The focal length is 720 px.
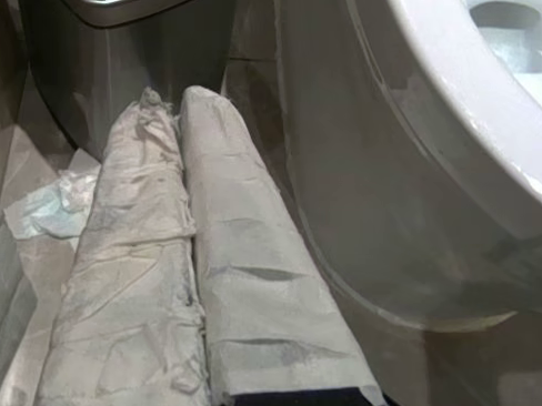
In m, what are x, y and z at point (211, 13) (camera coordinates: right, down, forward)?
(-0.056, -0.173, 0.656)

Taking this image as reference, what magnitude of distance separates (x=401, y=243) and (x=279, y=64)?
0.330 meters

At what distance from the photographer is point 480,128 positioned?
1.361 ft

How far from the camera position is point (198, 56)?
0.701 meters

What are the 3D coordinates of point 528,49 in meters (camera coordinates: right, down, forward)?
(0.226, -0.141, 0.710)

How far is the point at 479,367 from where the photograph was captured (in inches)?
32.25

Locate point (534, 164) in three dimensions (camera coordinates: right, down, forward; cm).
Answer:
(13.1, -2.1, 40.8)

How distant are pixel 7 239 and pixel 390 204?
394mm

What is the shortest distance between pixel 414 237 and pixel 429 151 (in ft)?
0.799

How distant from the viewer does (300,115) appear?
33.67 inches

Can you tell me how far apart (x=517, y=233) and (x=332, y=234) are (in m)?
0.374

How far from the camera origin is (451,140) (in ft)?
1.435

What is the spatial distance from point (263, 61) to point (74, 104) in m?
0.317

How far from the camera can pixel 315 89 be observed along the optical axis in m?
0.787

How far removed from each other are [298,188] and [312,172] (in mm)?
45

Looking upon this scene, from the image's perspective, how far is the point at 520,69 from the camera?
69.9 cm

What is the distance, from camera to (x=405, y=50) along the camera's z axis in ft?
1.476

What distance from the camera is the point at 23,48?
32.60 inches
